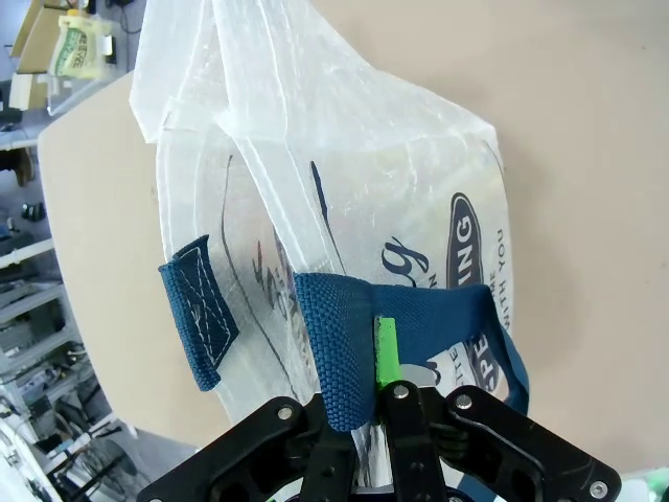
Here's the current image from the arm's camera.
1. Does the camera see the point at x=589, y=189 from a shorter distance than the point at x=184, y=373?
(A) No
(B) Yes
B
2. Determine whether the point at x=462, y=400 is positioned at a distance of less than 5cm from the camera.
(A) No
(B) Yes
A
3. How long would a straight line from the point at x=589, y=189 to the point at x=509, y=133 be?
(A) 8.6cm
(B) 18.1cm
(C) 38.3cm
A
